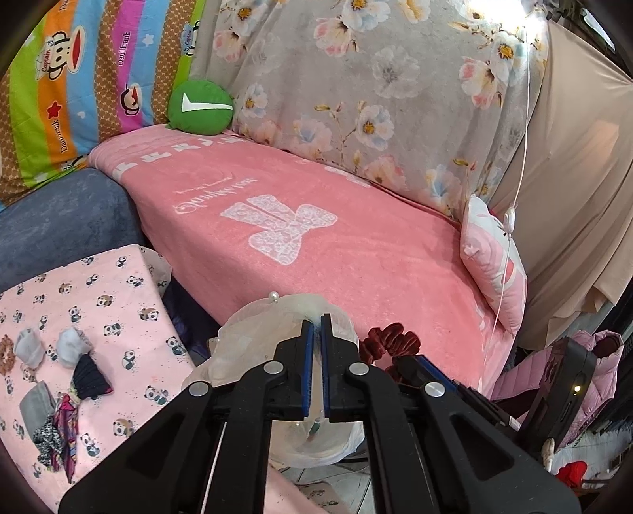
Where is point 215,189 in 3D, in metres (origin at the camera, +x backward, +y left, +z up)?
(-0.609, 0.280, 0.183)

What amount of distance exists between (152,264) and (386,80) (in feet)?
3.15

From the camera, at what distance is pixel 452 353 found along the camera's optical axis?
405 mm

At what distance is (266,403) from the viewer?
64 millimetres

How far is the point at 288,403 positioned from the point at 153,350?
1.116 ft

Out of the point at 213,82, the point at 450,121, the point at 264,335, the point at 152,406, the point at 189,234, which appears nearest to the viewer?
the point at 264,335

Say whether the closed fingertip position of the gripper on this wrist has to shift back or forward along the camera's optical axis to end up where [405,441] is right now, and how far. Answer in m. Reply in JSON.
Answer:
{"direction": "back", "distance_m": 0.086}

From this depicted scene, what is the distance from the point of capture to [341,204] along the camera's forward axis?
739 millimetres

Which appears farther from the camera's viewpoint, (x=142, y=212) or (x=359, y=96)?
(x=359, y=96)

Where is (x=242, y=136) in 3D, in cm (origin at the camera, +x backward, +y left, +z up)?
(-110.0, 38.4, 61.6)

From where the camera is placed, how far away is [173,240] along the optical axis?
529 millimetres

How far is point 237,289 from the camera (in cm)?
48.5

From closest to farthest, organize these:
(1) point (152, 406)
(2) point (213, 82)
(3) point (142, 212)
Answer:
1. (1) point (152, 406)
2. (3) point (142, 212)
3. (2) point (213, 82)

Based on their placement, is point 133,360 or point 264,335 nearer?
point 264,335

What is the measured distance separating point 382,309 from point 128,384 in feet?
1.50

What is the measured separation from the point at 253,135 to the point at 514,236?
1.28m

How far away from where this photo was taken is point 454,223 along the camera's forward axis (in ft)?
2.88

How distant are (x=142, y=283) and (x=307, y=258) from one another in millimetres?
339

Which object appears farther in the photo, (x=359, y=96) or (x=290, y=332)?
(x=359, y=96)

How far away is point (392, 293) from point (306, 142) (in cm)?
79.2

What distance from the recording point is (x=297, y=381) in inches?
2.94

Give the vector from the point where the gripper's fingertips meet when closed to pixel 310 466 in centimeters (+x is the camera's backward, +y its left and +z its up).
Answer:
(-8.9, 0.8, -22.6)

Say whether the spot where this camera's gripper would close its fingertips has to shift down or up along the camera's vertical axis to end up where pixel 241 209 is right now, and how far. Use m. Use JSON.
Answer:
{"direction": "up", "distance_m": 0.150}

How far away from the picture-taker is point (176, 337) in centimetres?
32.4

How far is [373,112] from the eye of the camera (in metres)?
0.79

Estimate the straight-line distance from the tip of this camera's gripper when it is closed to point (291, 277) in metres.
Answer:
0.32

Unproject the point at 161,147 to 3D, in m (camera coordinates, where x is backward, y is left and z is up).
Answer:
(-0.749, 0.616, 0.434)
